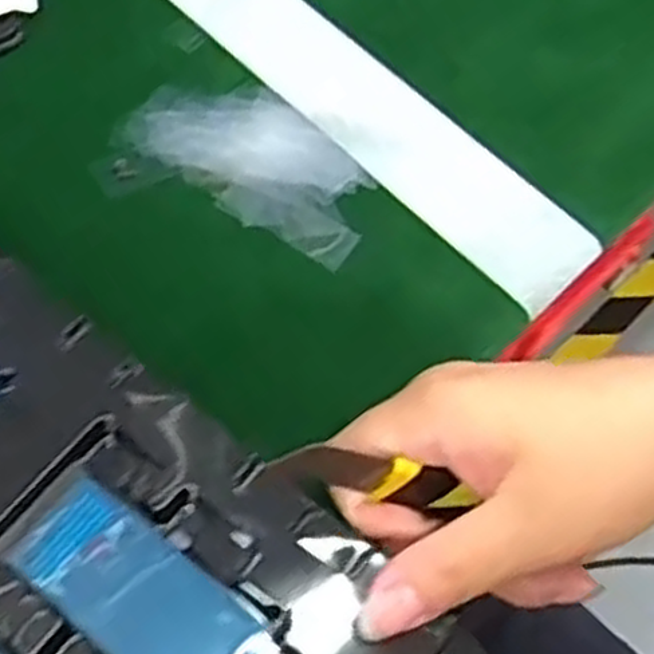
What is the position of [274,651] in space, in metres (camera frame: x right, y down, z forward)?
(-0.017, 0.093, 0.288)

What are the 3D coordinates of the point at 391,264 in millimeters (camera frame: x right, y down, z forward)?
(26, -27, 410)

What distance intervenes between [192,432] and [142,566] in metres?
0.046

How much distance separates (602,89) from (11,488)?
0.427m

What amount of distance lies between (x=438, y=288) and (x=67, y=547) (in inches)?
7.63

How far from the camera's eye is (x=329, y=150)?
1.386ft

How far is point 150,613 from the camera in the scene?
283 millimetres

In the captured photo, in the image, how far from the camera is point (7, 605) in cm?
27.8

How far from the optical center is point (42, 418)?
30.5 cm

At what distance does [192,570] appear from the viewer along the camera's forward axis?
29.0cm

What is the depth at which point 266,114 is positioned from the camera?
425 mm

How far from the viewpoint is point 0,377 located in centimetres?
30.5

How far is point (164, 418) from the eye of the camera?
0.315 meters

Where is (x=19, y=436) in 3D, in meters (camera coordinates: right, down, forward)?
(-0.099, 0.035, 0.301)

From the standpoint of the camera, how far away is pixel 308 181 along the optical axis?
41.3cm
